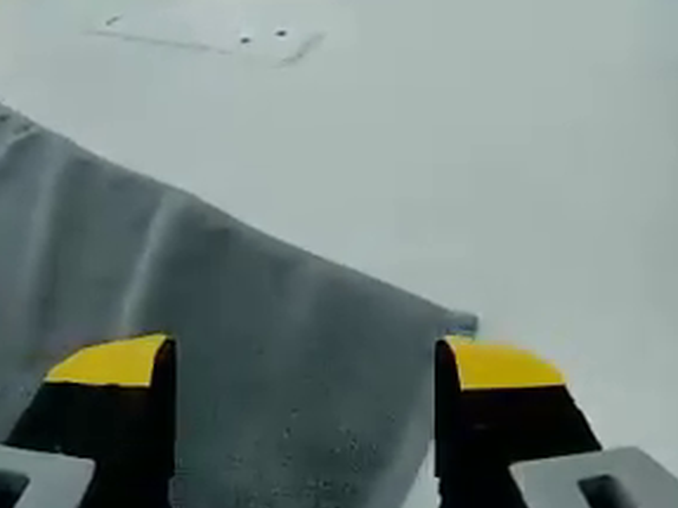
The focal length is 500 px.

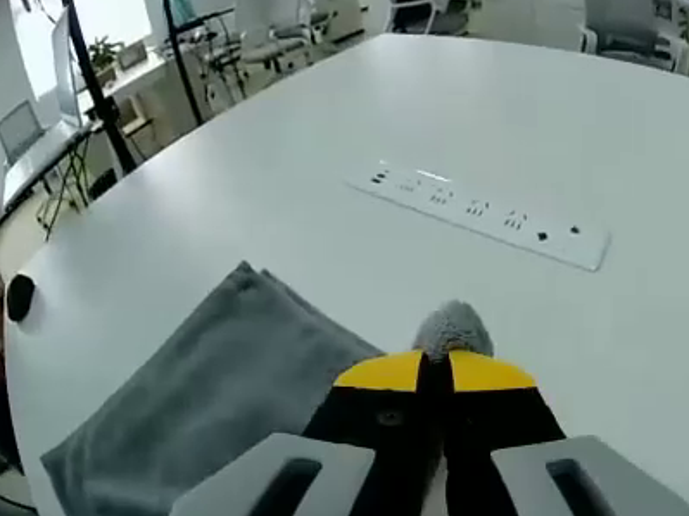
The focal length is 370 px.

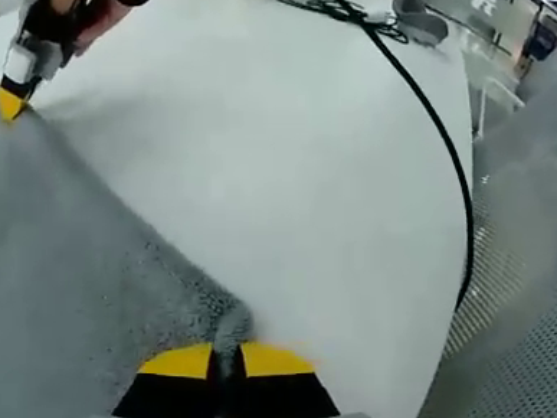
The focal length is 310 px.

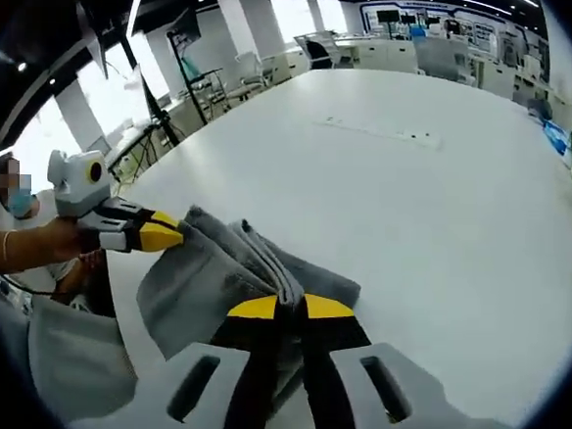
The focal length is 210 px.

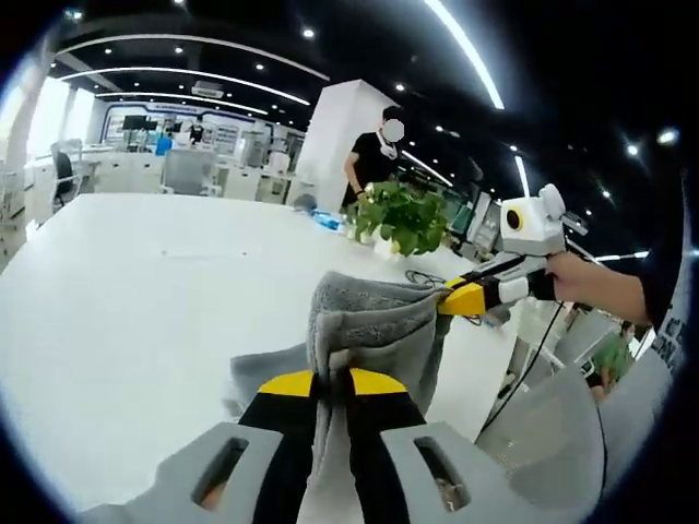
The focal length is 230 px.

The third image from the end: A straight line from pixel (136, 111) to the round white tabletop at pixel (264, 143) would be 10.9 cm long.
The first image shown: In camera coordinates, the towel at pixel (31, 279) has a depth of 25.3 cm.
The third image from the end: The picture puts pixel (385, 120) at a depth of 27.9 cm.
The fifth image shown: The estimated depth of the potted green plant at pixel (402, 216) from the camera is 75.6 cm.
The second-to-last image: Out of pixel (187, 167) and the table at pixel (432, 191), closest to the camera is the table at pixel (432, 191).
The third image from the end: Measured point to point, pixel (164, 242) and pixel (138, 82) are 18.9 cm apart.
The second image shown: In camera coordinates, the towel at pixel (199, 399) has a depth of 27.6 cm.
